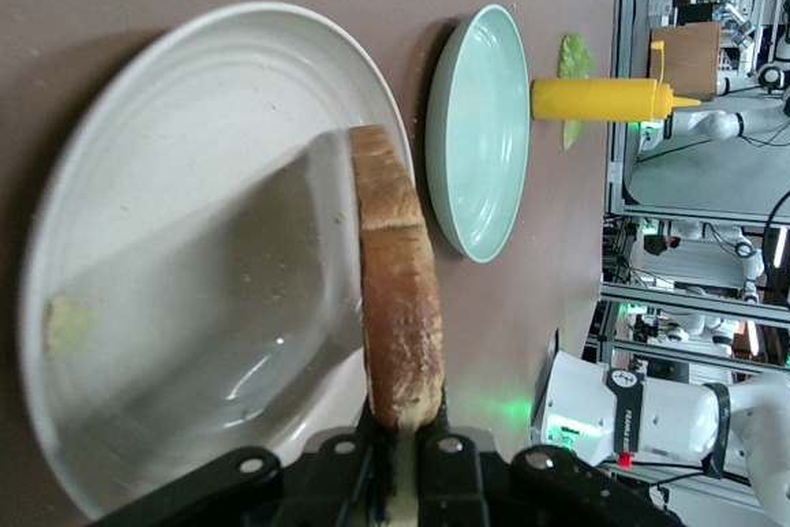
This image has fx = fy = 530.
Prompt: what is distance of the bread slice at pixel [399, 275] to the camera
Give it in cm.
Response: 12.1 centimetres.

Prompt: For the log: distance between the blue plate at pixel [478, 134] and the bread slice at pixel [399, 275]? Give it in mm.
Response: 342 millimetres.

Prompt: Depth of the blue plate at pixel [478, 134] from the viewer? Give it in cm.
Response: 45.2 centimetres.

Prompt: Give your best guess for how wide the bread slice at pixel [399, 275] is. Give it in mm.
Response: 17 millimetres.

